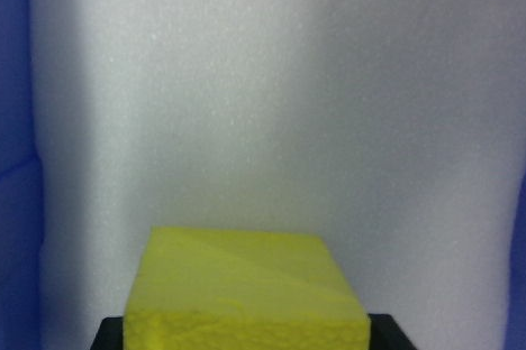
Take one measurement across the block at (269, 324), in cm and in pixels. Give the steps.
Actual size ≈ 6.1 cm
Opposite edges: (123, 324), (370, 324)
Size in pixels = 370 - 123 = 247 px
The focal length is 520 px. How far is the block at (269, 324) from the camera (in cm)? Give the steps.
Depth = focal length × actual size / size in pixels = 520 × 6.1 / 247 = 12.8 cm
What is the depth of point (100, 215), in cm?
18.9
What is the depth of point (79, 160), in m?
0.185
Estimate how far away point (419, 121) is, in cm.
17.7
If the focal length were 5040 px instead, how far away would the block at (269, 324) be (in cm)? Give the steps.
Depth = focal length × actual size / size in pixels = 5040 × 6.1 / 247 = 124.5 cm
